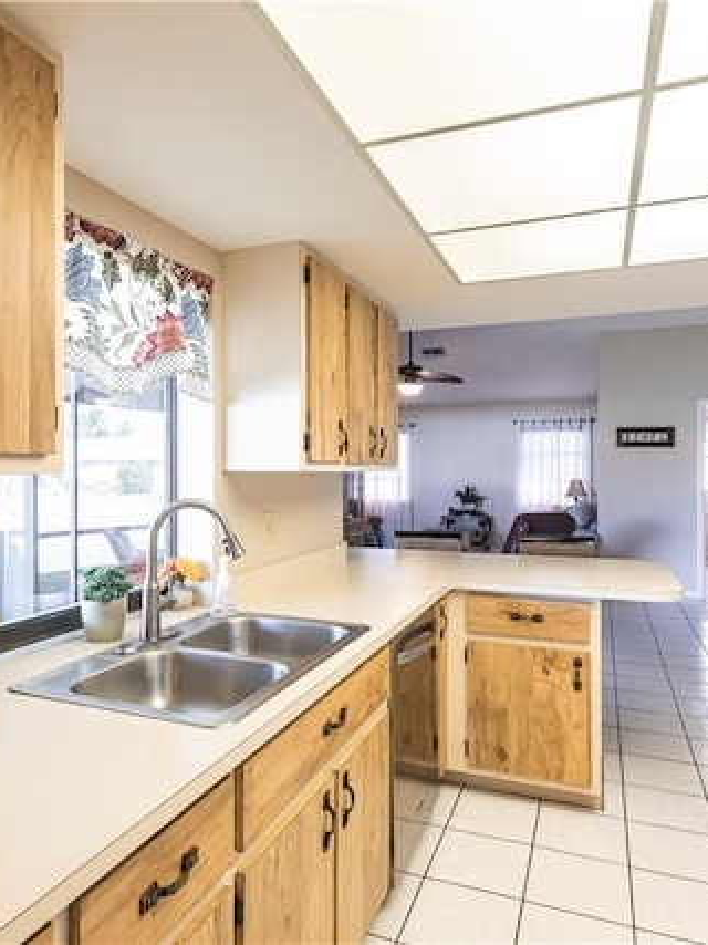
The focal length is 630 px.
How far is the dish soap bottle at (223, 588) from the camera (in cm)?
198.9
